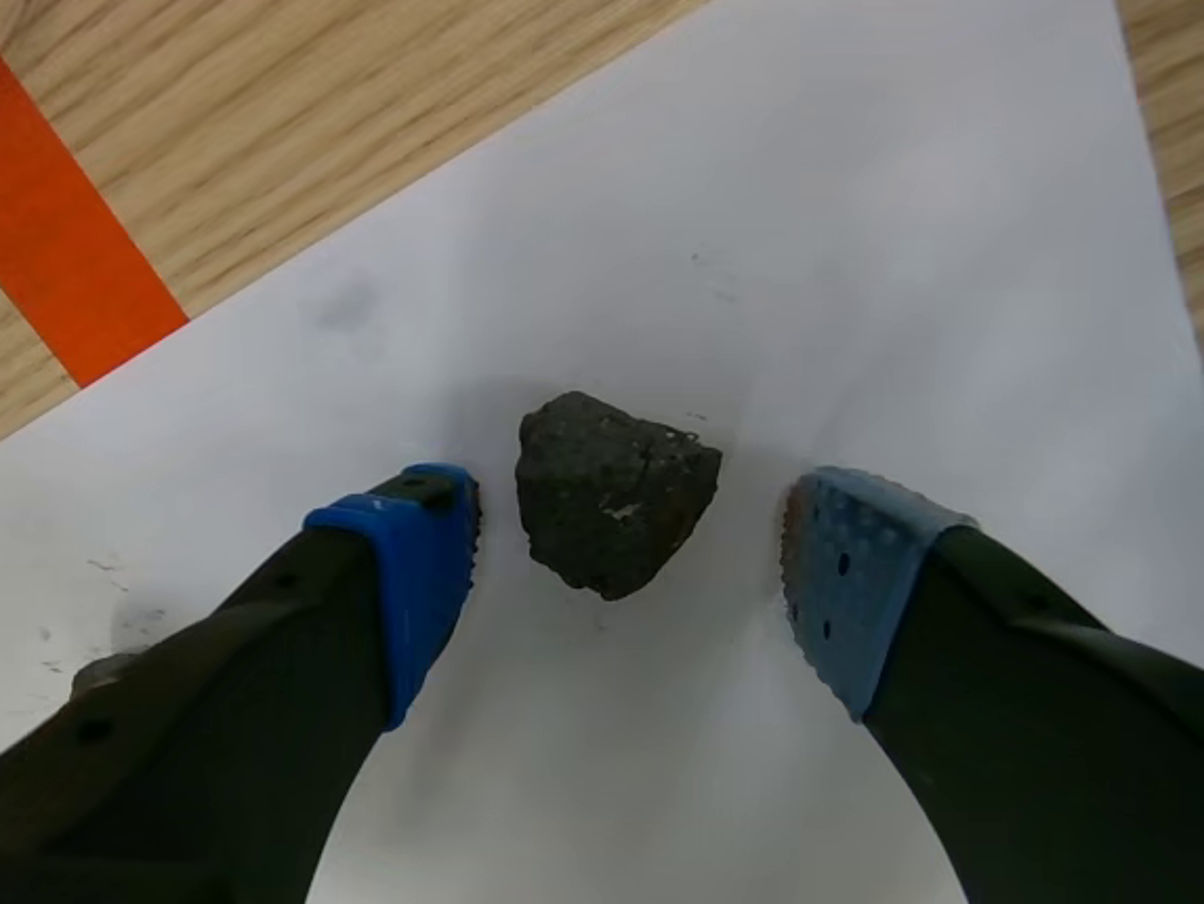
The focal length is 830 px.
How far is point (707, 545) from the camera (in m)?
0.119
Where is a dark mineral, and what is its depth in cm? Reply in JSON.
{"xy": [616, 492], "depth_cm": 9.8}
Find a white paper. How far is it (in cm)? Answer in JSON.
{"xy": [868, 223], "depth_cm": 10.0}
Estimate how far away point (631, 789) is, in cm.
14.0
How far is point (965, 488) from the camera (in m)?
0.114
